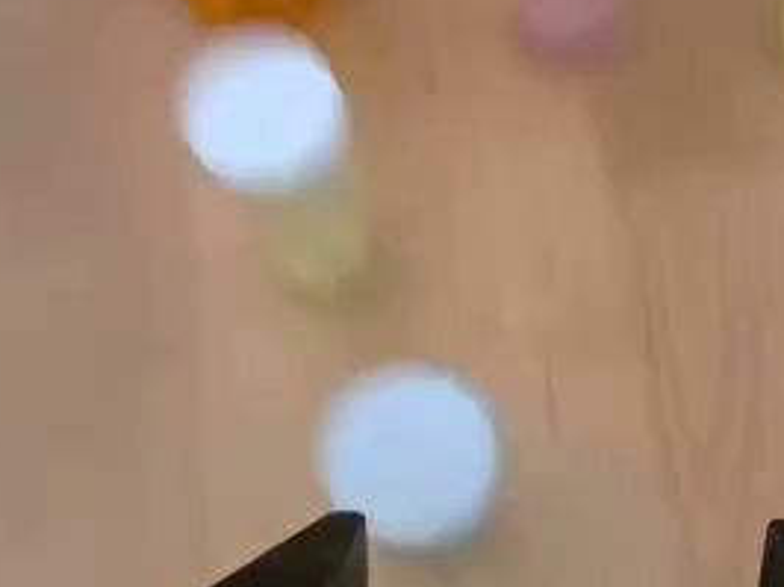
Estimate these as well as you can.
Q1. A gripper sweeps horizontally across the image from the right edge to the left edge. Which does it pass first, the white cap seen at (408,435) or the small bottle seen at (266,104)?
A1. the white cap

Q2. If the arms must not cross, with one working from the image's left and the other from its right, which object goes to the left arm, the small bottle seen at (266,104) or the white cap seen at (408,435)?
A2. the small bottle

